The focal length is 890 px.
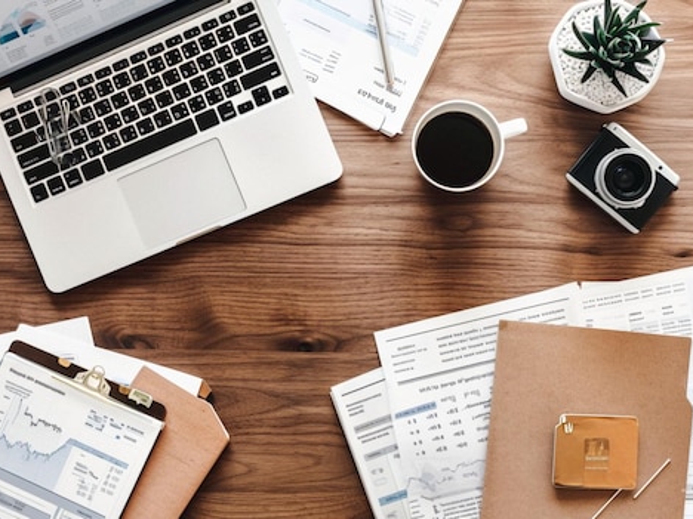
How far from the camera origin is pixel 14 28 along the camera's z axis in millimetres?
855

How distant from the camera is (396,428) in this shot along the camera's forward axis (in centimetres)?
95

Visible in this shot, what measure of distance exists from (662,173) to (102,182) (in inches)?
23.3

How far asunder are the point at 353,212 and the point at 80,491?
41 centimetres

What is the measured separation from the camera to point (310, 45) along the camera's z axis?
97 centimetres

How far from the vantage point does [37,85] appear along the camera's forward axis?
921 mm

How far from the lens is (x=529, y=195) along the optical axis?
0.96m

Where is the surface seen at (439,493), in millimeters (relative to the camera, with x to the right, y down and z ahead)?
(99, 249, 947)

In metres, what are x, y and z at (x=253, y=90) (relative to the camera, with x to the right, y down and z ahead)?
(-0.10, -0.18, 0.93)

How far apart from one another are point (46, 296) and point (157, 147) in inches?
8.0

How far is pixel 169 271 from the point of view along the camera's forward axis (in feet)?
3.13

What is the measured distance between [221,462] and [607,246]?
0.48m

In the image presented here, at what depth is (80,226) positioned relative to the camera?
0.93m

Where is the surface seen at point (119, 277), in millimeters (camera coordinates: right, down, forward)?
(-244, 19, 950)

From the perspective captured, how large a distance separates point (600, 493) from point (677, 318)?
0.67ft

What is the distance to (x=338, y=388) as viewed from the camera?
0.95 m

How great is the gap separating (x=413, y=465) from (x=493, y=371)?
0.13 meters

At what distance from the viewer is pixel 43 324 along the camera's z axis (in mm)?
951
